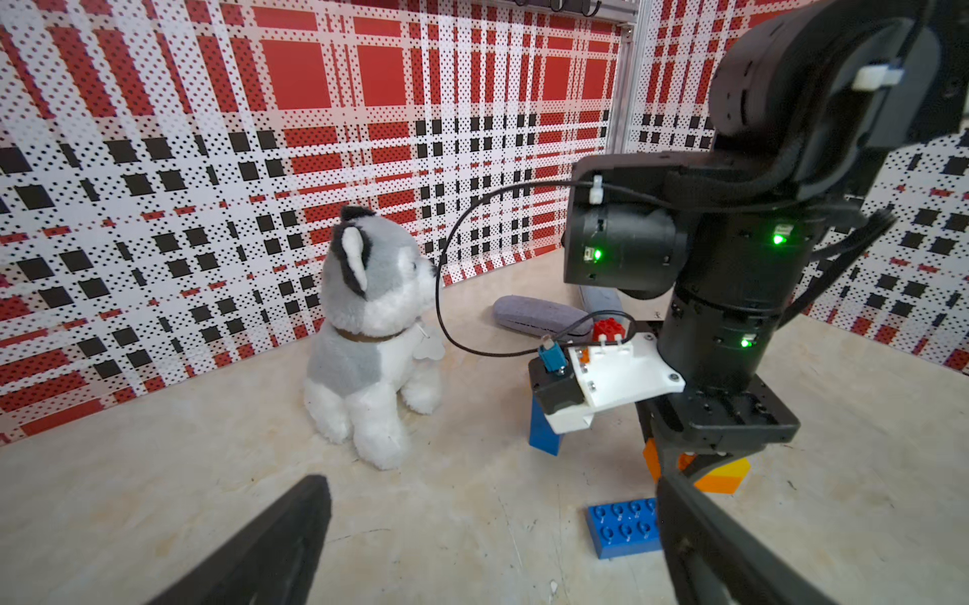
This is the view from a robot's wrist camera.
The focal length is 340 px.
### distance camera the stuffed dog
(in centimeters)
33.6 cm

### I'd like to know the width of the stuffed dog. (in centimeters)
12.3 cm

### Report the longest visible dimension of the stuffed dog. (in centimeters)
22.1 cm

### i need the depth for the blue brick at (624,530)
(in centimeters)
28.5 cm

